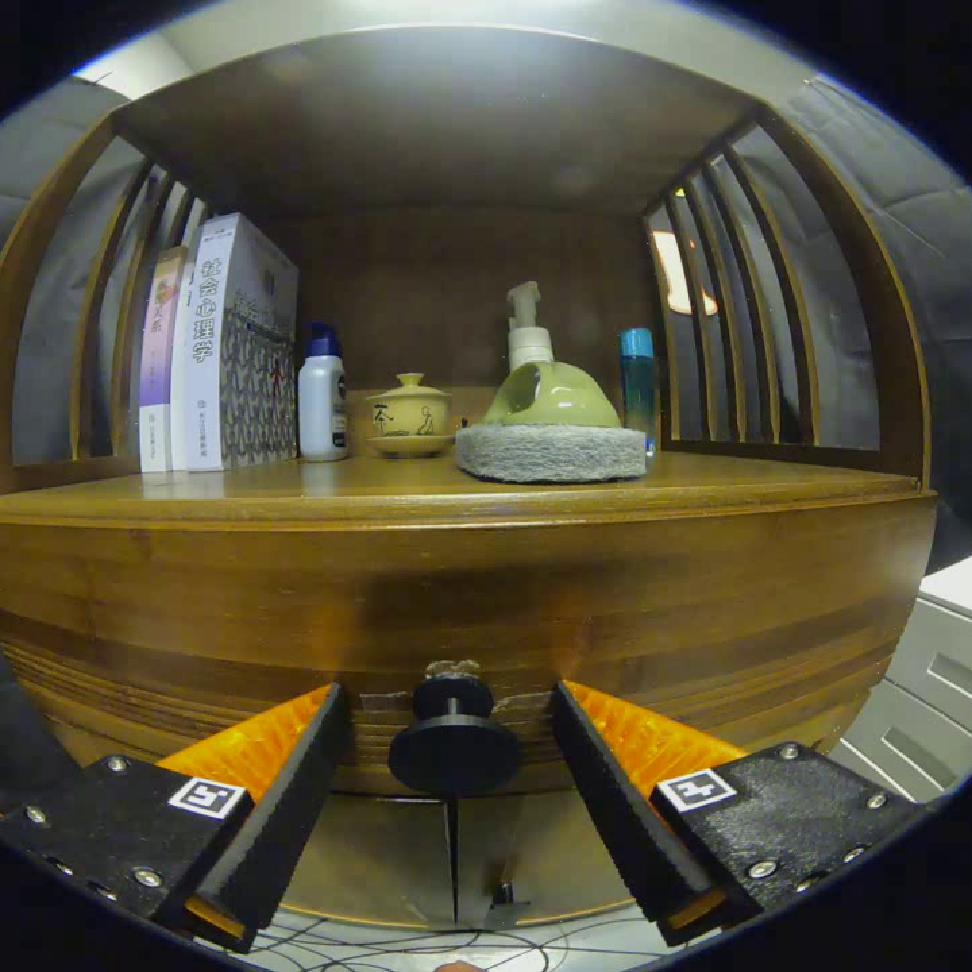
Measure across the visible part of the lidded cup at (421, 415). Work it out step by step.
True size ≈ 7.1 cm
Edges: (369, 415), (451, 415)
Apparent size = 451 − 369 = 82 px
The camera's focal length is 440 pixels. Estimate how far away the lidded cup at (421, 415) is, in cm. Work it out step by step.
Depth = focal length × true size / apparent size = 440 × 7.1 / 82 = 38.1 cm
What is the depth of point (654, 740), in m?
0.094
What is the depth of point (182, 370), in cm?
29.6
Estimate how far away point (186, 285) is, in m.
0.287
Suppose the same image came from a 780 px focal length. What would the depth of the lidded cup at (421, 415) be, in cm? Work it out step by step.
Depth = focal length × true size / apparent size = 780 × 7.1 / 82 = 67.5 cm
